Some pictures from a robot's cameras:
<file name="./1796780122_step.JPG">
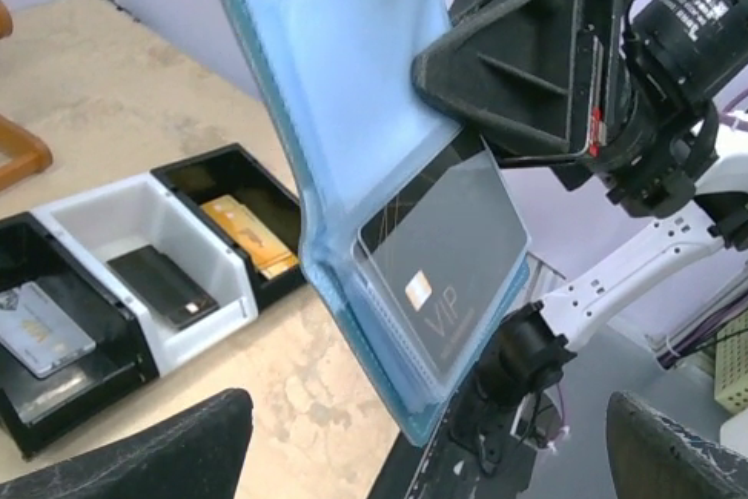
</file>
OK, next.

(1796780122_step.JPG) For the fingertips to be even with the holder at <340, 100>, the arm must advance 58 mm.
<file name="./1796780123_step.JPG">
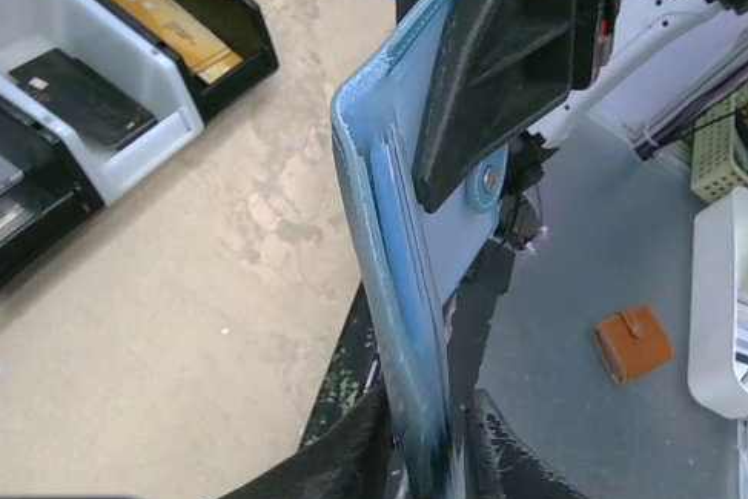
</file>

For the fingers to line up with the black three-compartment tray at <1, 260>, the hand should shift 326 mm left.
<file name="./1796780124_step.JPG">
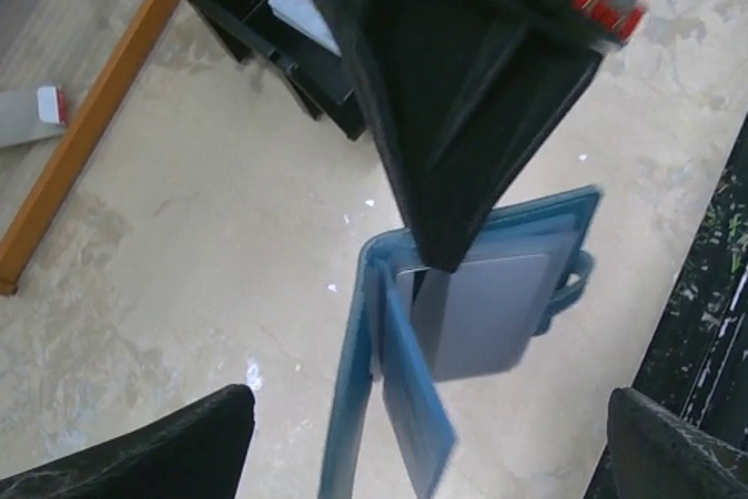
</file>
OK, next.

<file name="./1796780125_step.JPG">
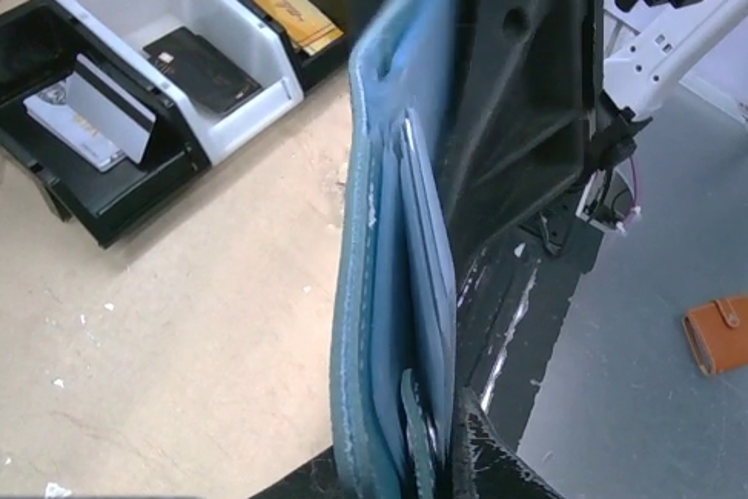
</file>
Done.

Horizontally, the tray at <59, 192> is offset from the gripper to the left.
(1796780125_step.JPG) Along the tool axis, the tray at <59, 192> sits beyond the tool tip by 286 mm.
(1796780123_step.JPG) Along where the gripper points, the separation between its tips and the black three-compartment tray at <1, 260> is 234 mm.
